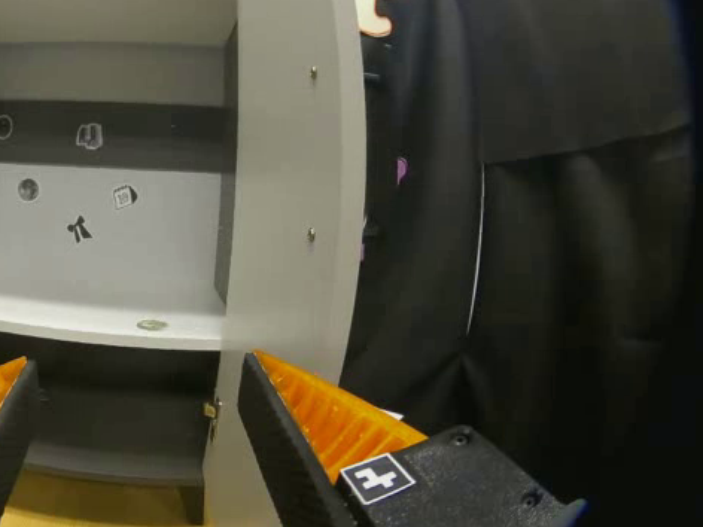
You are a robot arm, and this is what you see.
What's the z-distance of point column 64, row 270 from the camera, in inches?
26.0 inches
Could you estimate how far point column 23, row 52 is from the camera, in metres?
0.534 metres
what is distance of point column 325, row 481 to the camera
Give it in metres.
0.092 metres
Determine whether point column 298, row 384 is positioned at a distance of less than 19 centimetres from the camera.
yes
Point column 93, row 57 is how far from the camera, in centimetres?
59.3 centimetres
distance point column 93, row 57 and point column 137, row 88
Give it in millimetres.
105 millimetres
